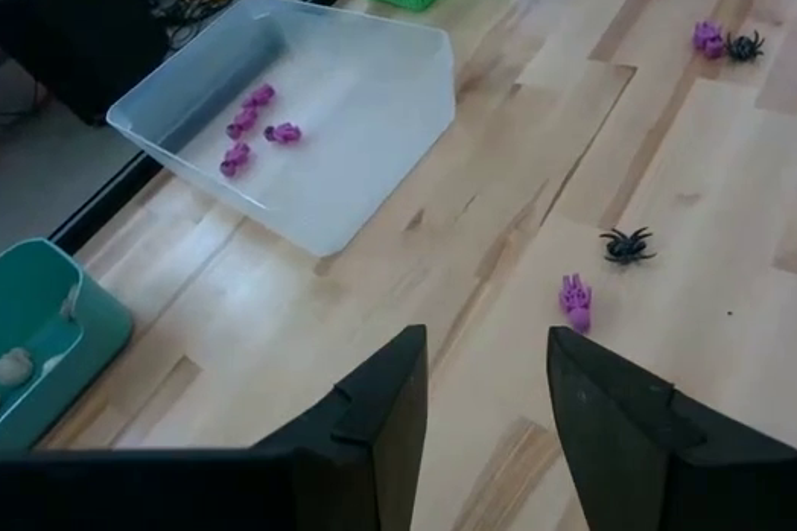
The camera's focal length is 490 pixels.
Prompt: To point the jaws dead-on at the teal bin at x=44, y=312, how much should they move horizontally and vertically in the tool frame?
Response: Move 0.322m to the left and 0.112m down.

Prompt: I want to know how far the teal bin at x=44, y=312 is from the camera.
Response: It's about 0.379m away.

